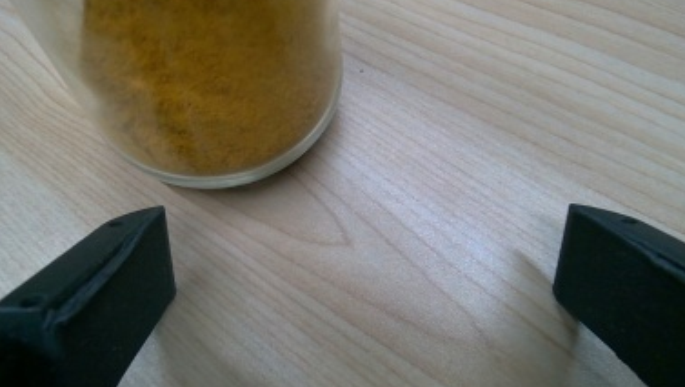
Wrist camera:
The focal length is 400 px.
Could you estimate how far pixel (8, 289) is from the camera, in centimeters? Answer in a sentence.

Pixel (8, 289) sits about 9.9 centimetres away.

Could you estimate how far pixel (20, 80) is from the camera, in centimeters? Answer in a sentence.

Pixel (20, 80) sits about 12.7 centimetres away.

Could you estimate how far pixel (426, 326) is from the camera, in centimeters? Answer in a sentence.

Pixel (426, 326) sits about 9.8 centimetres away.

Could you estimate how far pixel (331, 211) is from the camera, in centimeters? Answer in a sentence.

Pixel (331, 211) sits about 11.0 centimetres away.

